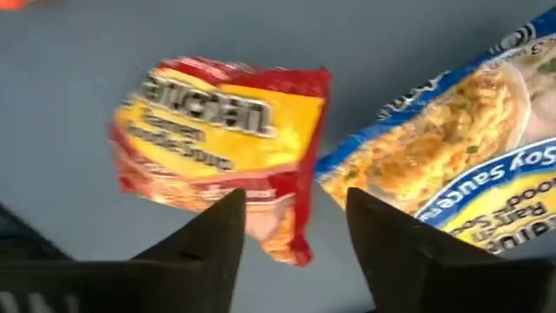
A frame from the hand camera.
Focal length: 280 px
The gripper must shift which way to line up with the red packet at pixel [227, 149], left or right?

Left.

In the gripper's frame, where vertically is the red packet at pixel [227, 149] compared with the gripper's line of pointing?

1.3cm up.

